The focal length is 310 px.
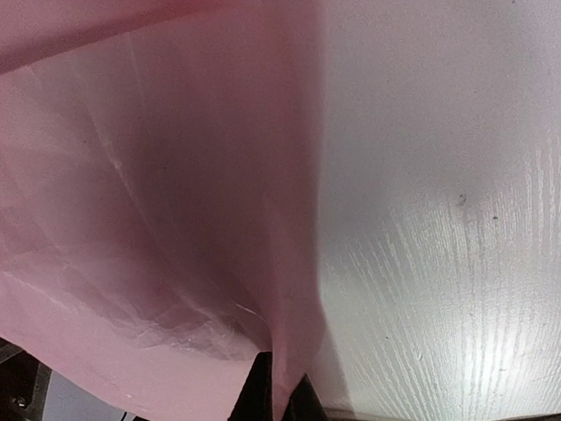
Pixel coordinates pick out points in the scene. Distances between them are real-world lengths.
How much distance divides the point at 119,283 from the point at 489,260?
16.4 cm

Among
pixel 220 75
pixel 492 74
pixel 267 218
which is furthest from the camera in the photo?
pixel 267 218

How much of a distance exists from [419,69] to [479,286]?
75 mm

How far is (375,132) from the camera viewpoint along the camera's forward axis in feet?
0.260

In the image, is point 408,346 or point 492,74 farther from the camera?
point 408,346

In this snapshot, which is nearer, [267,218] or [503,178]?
[503,178]

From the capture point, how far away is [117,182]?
111mm

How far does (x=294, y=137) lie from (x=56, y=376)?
2.523ft

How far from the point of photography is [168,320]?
0.148 metres

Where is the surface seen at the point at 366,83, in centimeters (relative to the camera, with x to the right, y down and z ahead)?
(2.2, -3.3, 7.3)

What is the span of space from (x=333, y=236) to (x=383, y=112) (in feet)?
0.151

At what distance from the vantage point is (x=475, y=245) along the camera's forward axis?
8.4 cm

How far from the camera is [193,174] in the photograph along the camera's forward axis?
4.01 inches

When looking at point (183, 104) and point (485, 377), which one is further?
point (485, 377)

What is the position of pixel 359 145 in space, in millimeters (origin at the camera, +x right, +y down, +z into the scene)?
(22, -18, 83)

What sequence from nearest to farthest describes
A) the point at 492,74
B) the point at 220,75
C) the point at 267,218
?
1. the point at 492,74
2. the point at 220,75
3. the point at 267,218

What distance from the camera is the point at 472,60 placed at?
5.8 centimetres

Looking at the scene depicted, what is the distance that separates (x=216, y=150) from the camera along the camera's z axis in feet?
0.312

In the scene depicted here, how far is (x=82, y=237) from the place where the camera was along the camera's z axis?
12.9cm

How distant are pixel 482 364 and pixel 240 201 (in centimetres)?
13.2

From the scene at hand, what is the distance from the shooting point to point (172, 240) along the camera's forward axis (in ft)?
0.402

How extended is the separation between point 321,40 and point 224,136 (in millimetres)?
41

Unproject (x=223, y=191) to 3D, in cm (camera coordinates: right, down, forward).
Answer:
(-2.0, -0.7, 10.3)
